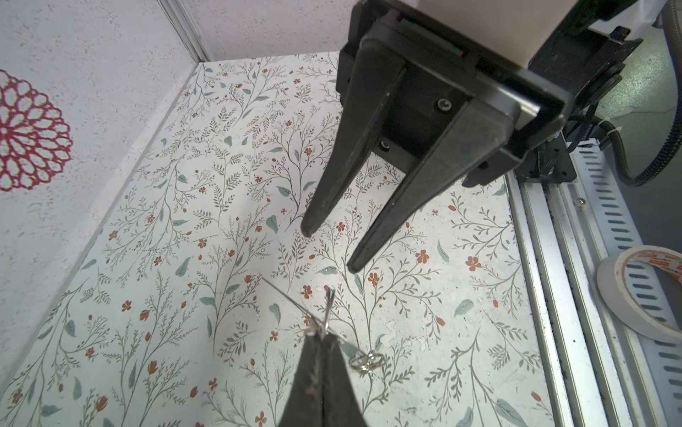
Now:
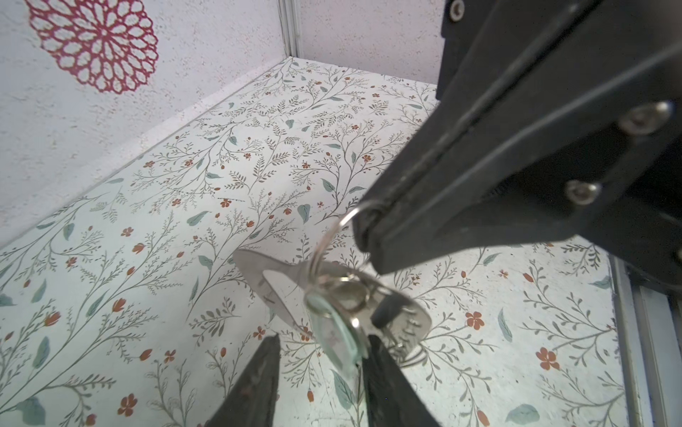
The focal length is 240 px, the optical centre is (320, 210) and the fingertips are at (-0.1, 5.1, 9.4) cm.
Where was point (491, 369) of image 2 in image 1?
[439, 287]
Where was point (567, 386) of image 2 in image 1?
[487, 276]
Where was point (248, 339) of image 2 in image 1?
[268, 344]
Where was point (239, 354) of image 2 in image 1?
[265, 358]
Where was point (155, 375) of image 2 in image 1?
[208, 402]
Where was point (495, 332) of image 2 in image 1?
[437, 259]
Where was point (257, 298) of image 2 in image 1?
[262, 310]
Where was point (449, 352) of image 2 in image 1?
[410, 287]
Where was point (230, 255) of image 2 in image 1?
[226, 286]
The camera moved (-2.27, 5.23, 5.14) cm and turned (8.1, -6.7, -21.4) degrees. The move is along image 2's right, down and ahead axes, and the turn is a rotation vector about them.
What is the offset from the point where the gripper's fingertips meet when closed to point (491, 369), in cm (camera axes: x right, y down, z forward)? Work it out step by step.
Same point in image 1: (439, 287)
Lens distortion: small
With the camera's turn undone = (439, 287) rotated by (-8.1, 6.7, 21.4) degrees = (437, 382)
Shift in x = 437 - 491 = -54 px
Pixels from centre = 437 - 320 = 117 px
Depth = (focal length × move right - pixels from centre × move ahead) / shift = (240 × (-2.27) - 117 × 5.14) / (-54) = (-544.8 - 601.38) / (-54) = -1146.18 / (-54) = 21.2 cm
Right of the camera ≈ 15.2 cm
Down from the camera ≈ 13.1 cm
Offset = (right, down, depth) - fingertips = (15.2, 13.1, 21.2) - (-0.1, 5.1, 9.4) = (15.3, 8.0, 11.8) cm
Would the fingertips close on that exact spot? no
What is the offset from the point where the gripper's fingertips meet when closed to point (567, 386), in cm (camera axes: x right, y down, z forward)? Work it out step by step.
Same point in image 1: (487, 276)
Lens distortion: small
With the camera's turn undone = (487, 276) rotated by (-8.1, 6.7, 21.4) degrees = (497, 395)
Shift in x = 497 - 567 = -70 px
Pixels from centre = 497 - 320 = 177 px
Depth = (focal length × move right - pixels from centre × move ahead) / shift = (240 × (-2.27) - 177 × 5.14) / (-70) = (-544.8 - 909.78) / (-70) = -1454.58 / (-70) = 20.8 cm
Right of the camera ≈ 21.5 cm
Down from the camera ≈ 14.2 cm
Offset = (right, down, depth) - fingertips = (21.5, 14.2, 20.8) - (-0.1, 5.1, 9.4) = (21.6, 9.1, 11.4) cm
Would the fingertips close on that exact spot? no
